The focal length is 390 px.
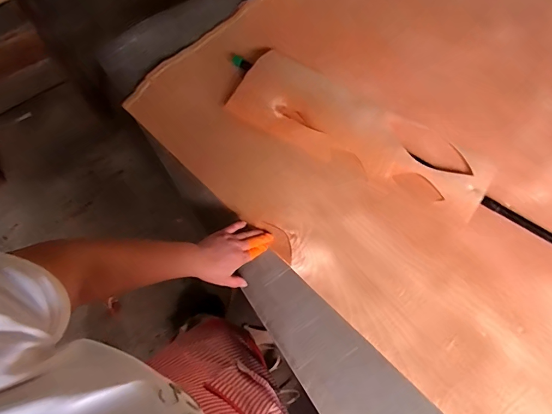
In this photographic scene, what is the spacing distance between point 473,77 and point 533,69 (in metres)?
0.135

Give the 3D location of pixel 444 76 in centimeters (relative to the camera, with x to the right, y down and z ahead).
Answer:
(36.5, -28.3, 84.3)

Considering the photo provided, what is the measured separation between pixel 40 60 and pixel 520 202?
5.415 feet

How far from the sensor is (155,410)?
0.858 ft

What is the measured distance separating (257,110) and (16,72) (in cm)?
119.1

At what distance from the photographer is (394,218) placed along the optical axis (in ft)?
2.357

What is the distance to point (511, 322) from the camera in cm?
63.3

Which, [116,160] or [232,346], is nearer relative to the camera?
[232,346]

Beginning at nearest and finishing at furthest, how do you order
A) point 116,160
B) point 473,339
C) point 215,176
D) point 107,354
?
point 107,354 → point 473,339 → point 215,176 → point 116,160

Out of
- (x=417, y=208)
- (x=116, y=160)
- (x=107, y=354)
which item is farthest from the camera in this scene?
(x=116, y=160)

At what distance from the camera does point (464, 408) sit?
596 millimetres

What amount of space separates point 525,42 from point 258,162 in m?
0.663

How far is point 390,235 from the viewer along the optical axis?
2.325 feet

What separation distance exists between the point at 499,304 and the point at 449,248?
0.117 metres

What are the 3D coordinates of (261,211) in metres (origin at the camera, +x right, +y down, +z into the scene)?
(-0.029, 0.009, 0.749)

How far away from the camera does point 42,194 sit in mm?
1778

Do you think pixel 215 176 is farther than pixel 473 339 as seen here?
Yes

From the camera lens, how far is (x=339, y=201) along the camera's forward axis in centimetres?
73.8

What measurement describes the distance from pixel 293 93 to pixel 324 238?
12.03 inches

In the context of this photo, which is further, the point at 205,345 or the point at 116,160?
the point at 116,160

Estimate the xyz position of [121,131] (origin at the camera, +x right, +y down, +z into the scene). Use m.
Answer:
(-0.732, -0.357, 1.839)

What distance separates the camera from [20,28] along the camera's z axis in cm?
131.3

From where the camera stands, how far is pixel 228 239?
2.173 ft
